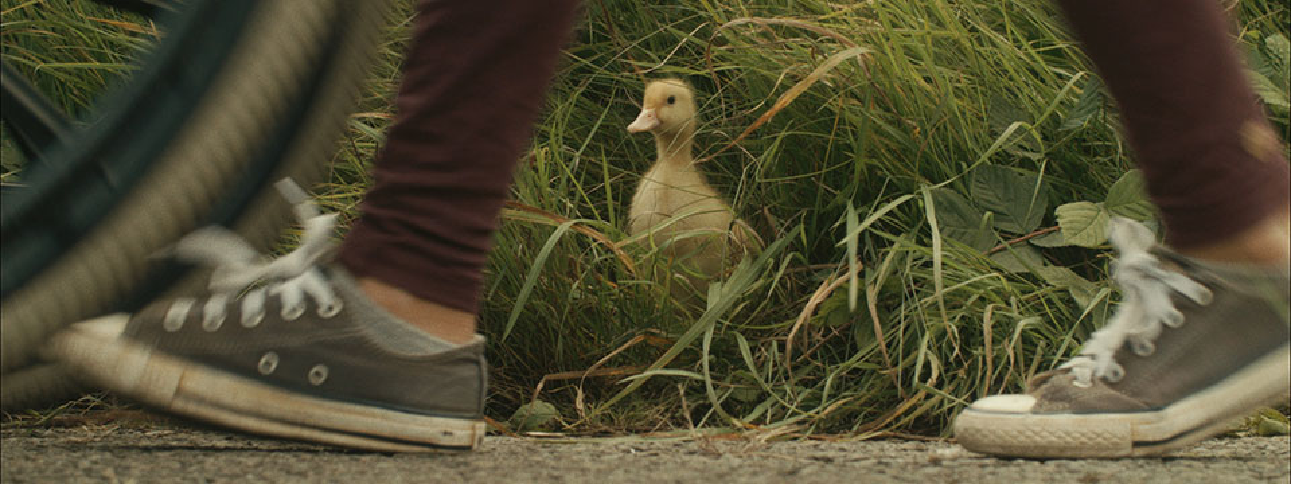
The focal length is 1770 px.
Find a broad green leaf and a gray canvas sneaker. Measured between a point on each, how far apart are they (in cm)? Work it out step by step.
Broad green leaf: pixel (1010, 196), depth ≈ 151.2 cm
Gray canvas sneaker: pixel (285, 356), depth ≈ 103.2 cm
Gap across the image ≈ 53.2 cm
Depth gap = 151.2 - 103.2 = 48.0 cm
Straight-line distance = √(gap across the image² + depth gap²) = √(53.2² + 48.0²) = 71.7 cm
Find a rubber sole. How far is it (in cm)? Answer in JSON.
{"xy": [246, 395], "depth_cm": 101.3}
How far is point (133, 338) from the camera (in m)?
0.994
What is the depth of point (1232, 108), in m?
1.058
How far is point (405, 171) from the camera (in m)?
1.035
